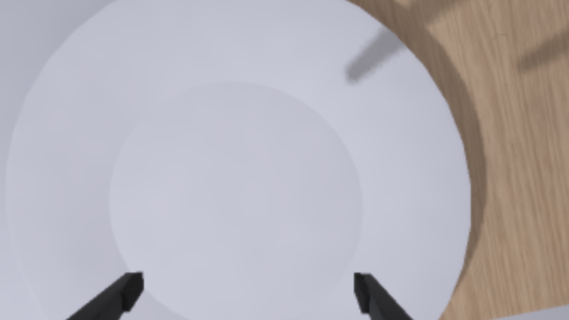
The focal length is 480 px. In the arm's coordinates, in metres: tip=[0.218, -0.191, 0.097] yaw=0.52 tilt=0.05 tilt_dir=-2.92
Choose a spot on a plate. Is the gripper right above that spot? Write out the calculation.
Plate: pixel (237, 192)
Where the gripper would land: (271, 197)
Offset right in the picture ~ -0.018 m
Offset up in the picture ~ 0.002 m
Picture right, in the arm's axes = (cos(yaw), sin(yaw)) = (cos(0.52), sin(0.52)) = (0.868, 0.497)
Picture up, in the arm's axes = (-sin(yaw), cos(yaw)) = (-0.497, 0.868)
Move = offset right * picture right + offset up * picture up = -0.018 * (0.868, 0.497) + 0.002 * (-0.497, 0.868) = (-0.017, -0.007) m
Goal = tip + move = (0.218, -0.191) + (-0.017, -0.007) = (0.201, -0.198) m
Length of the move = sqrt((-0.017)**2 + (-0.007)**2) = 0.018 m
Lined up (within 0.02 m)? 0.018 < 0.02, so yes
